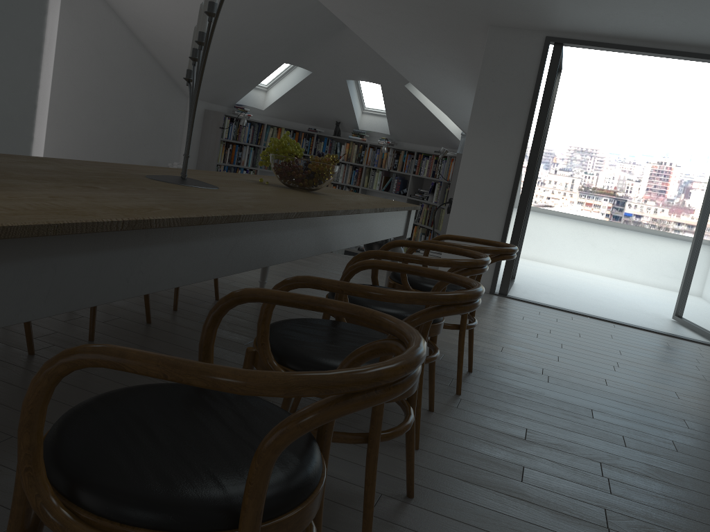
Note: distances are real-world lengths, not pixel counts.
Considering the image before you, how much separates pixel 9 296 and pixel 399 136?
32.1 feet

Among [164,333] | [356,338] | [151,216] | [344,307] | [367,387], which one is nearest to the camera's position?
[367,387]

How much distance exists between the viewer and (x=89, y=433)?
980 mm

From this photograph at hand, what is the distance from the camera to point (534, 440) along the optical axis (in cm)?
255

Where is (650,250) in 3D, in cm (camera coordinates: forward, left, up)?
(898, -431, -4)

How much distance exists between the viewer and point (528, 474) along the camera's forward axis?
223 cm

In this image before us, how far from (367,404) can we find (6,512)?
118cm

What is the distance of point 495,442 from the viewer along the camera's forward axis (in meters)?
2.46

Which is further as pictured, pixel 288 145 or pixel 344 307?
pixel 288 145

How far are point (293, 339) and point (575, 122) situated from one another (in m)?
21.7

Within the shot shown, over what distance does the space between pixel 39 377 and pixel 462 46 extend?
5.92 m

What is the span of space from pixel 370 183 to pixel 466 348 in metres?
7.11

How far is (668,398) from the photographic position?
350cm

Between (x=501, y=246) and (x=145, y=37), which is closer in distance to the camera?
(x=501, y=246)

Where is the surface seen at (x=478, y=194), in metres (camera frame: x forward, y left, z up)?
(5.82, -1.17, 0.50)

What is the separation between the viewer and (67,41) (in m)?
6.92

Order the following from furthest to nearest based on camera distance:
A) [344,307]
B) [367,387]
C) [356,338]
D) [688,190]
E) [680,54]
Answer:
[688,190]
[680,54]
[356,338]
[344,307]
[367,387]

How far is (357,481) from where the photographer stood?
195 centimetres

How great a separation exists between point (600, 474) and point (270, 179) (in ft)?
7.46

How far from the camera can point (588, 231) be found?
9222 millimetres

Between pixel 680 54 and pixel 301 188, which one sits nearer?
pixel 301 188

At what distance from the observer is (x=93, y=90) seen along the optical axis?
7454 millimetres

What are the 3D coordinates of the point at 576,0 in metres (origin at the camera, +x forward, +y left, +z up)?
(5.08, -1.83, 2.04)
